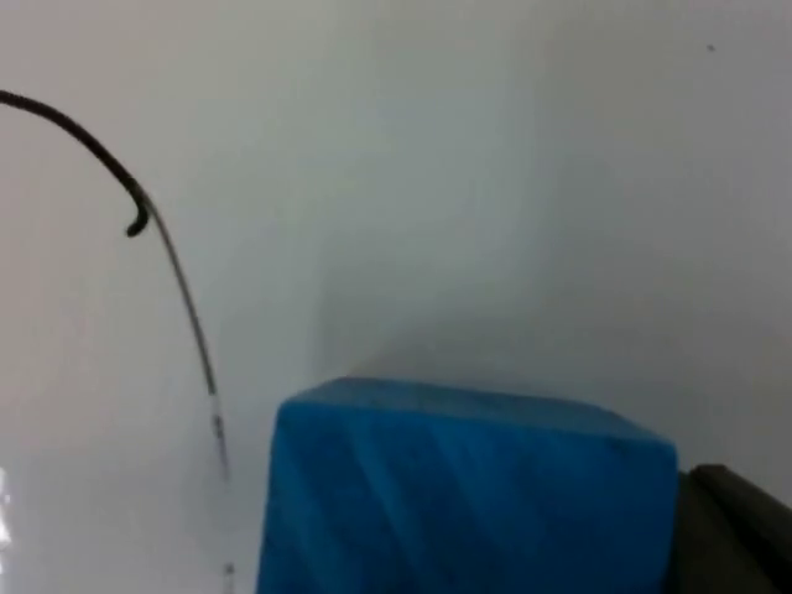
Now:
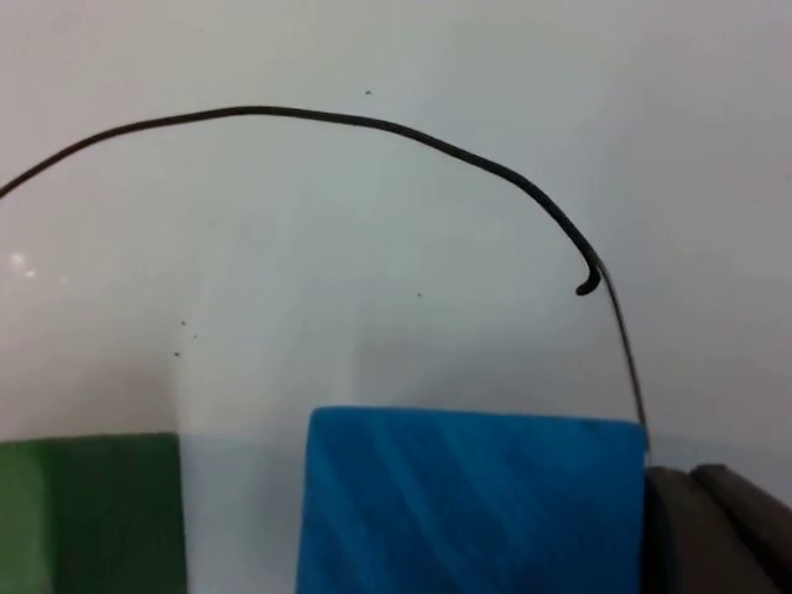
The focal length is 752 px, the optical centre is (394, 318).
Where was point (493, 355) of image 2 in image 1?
[49, 312]
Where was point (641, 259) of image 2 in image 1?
[190, 190]
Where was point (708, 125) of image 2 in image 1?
[244, 35]
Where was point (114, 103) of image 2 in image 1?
out of view
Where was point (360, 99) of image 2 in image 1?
out of view
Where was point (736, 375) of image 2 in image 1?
[292, 301]
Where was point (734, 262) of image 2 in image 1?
[281, 183]
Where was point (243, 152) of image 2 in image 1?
out of view
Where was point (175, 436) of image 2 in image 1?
out of view
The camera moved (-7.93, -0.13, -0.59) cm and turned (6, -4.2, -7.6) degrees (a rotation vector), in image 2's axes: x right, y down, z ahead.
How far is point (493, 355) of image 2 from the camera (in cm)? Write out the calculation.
In image 1: (49, 312)
Lens distortion: small
Corrected for the turn = (49, 312) rotated by (-6, 4.2, 7.6) degrees = (112, 349)
Shift in x = 112 - 493 = -381 px
Pixels from centre = 112 - 394 = -282 px
Depth = (focal length * move right - pixels from centre * move ahead) / shift = (752 * (-7.93) - (-282) * (-0.59)) / (-381) = (-5963.36 - 166.38) / (-381) = -6129.74 / (-381) = 16.1 cm
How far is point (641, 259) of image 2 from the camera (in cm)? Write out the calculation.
In image 1: (190, 190)
Lens distortion: small
Corrected for the turn = (190, 190) rotated by (-6, 4.2, 7.6) degrees = (263, 250)
Shift in x = 263 - 641 = -378 px
Pixels from centre = 263 - 394 = -131 px
Depth = (focal length * move right - pixels from centre * move ahead) / shift = (752 * (-7.93) - (-131) * (-0.59)) / (-378) = (-5963.36 - 77.29) / (-378) = -6040.65 / (-378) = 16.0 cm
